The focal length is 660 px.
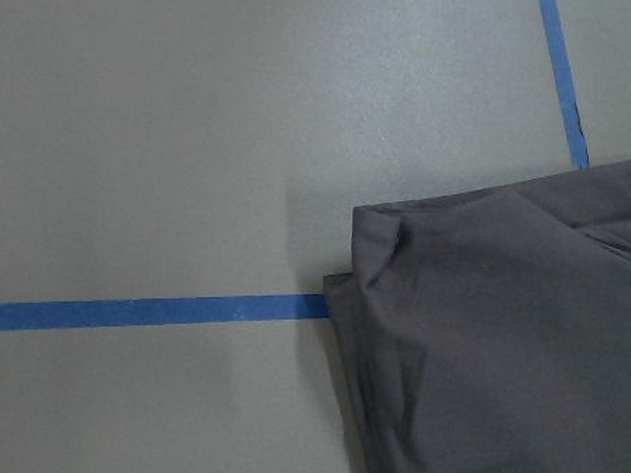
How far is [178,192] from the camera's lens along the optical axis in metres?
0.267

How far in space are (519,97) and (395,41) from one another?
0.066m

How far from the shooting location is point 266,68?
0.950 feet

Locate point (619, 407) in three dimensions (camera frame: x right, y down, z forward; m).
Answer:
(0.131, 0.074, 0.287)

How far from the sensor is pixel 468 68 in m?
0.314

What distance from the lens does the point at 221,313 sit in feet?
0.848

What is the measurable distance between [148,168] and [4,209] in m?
0.057

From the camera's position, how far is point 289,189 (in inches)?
10.94

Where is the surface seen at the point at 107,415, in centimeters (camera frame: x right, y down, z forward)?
(-7.6, 6.6, 24.0)

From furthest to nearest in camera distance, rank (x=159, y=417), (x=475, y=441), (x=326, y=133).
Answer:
(x=326, y=133)
(x=475, y=441)
(x=159, y=417)

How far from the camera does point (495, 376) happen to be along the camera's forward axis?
27.8 centimetres

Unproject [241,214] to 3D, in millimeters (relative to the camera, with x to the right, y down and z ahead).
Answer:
(-31, -9, 270)

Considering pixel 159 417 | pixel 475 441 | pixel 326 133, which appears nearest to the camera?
pixel 159 417

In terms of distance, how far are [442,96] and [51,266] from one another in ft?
0.614

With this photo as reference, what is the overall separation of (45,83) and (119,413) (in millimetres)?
136

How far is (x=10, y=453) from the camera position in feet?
0.756

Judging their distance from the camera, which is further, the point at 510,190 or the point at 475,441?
the point at 510,190

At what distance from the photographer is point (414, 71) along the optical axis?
0.307 meters

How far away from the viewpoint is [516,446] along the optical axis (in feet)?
0.892

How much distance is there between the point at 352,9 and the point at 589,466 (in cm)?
22.7

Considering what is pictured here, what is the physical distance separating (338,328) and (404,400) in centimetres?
3.9

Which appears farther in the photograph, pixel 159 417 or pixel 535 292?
pixel 535 292

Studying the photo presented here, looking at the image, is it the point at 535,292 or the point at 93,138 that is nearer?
the point at 93,138
